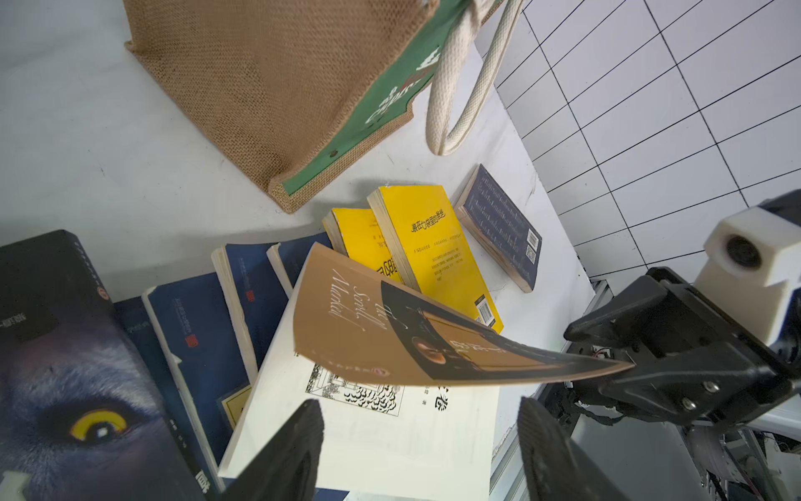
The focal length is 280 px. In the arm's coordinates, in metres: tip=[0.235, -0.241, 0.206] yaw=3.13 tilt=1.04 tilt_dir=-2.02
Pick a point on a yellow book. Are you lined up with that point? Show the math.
Yellow book: pixel (415, 216)
Going straight down, the gripper lands at: (283, 397)
Gap right in the image ≈ 0.104 m
Gap up in the image ≈ 0.177 m
Image right, in the arm's axes = (cos(yaw), sin(yaw)) = (cos(3.13), sin(3.13)) = (-1.000, 0.012)
Image up, in the arm's axes = (-sin(yaw), cos(yaw)) = (-0.012, -1.000)
Move = gap right × image right + gap up × image up = 0.104 × (-1.000, 0.012) + 0.177 × (-0.012, -1.000) = (-0.106, -0.176) m
Target = tip + move = (0.235, -0.241) + (-0.106, -0.176) = (0.129, -0.417) m
Distance to move = √((-0.106)² + (-0.176)²) = 0.205 m
Lined up (within 0.02 m)? 0.205 ≥ 0.02, so no
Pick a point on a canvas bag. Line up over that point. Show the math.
Canvas bag: pixel (296, 80)
Going straight down, the gripper lands at: (283, 397)
Gap right in the image ≈ -0.054 m (as if seen from straight overhead; perspective puts the point's pixel right of the landing spot)
Gap up in the image ≈ 0.167 m
Image right, in the arm's axes = (cos(yaw), sin(yaw)) = (cos(3.13), sin(3.13)) = (-1.000, 0.012)
Image up, in the arm's axes = (-sin(yaw), cos(yaw)) = (-0.012, -1.000)
Move = gap right × image right + gap up × image up = -0.054 × (-1.000, 0.012) + 0.167 × (-0.012, -1.000) = (0.052, -0.168) m
Target = tip + move = (0.235, -0.241) + (0.052, -0.168) = (0.287, -0.409) m
Distance to move = √(0.052² + (-0.168)²) = 0.176 m
Lined up already (within 0.02 m)? 0.176 ≥ 0.02, so no
